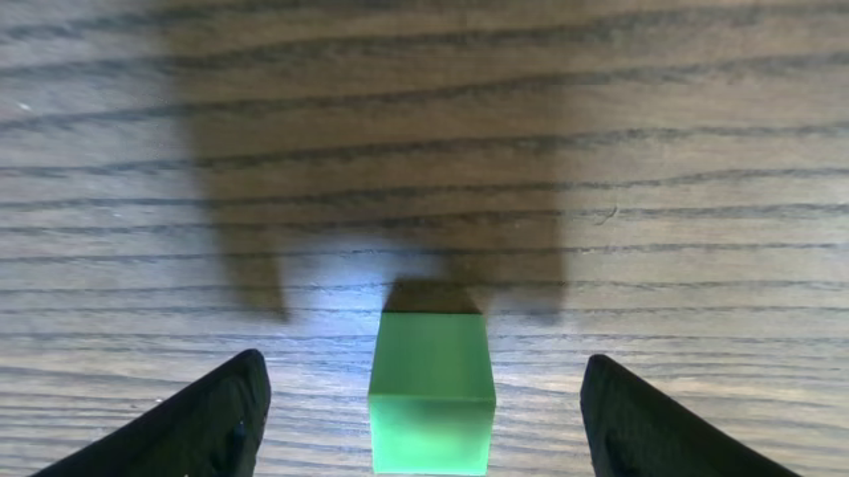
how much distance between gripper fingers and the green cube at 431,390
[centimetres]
approx 1.2 cm
